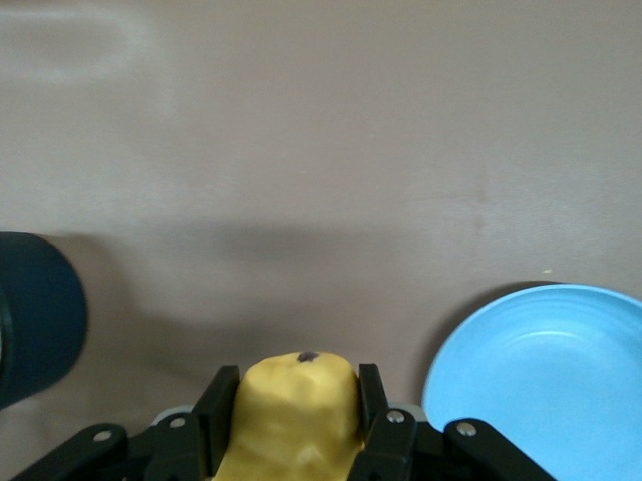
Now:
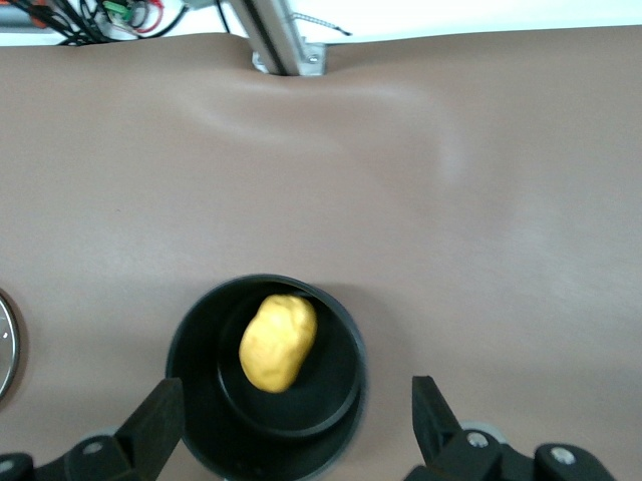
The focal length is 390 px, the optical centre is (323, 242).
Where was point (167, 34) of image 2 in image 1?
out of view
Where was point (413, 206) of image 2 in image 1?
[138, 147]
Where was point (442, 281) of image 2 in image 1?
[164, 229]
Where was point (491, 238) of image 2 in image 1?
[211, 183]
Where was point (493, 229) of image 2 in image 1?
[214, 173]
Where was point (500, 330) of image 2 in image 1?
[216, 281]
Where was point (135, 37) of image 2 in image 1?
out of view
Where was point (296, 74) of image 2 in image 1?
out of view
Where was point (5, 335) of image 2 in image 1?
out of view
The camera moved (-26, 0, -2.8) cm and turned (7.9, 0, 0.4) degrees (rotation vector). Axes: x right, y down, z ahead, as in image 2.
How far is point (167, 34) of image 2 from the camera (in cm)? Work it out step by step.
In image 1: out of view, so can't triangulate
Depth ~ 46.1 cm
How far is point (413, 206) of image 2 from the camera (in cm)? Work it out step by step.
In image 1: (138, 147)
Lens distortion: small
Corrected for the turn = (138, 147) rotated by (-7.9, 0, -0.4) degrees = (142, 204)
Disparity in x = 142 - 413 = -271 px
Pixels from centre = 142 - 323 = -181 px
Depth = (focal length * move right - pixels from centre * move ahead) / disparity = (390 * (-26) - (-181) * (-2.8)) / (-271) = (-10140 - 506.8) / (-271) = -10646.8 / (-271) = 39.3 cm
